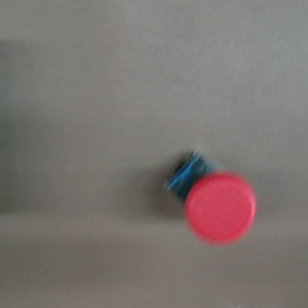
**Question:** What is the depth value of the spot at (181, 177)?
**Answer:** 31.5 centimeters

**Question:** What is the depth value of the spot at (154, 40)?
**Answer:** 32.6 centimeters

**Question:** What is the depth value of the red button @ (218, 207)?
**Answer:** 26.6 centimeters

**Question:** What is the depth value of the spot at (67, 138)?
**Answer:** 32.8 centimeters

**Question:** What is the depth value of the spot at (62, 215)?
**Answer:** 33.5 centimeters

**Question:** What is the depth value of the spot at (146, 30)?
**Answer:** 32.5 centimeters

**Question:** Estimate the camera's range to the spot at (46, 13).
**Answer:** 31.7 centimeters

